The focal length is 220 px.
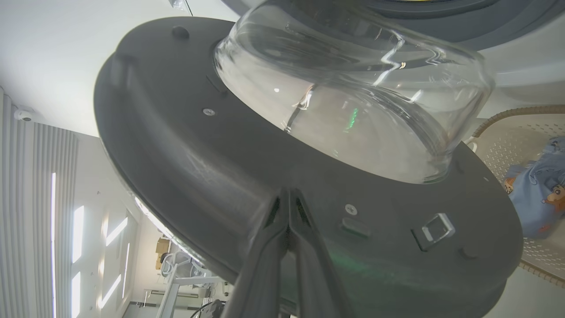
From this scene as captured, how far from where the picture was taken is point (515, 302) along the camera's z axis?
40.2cm

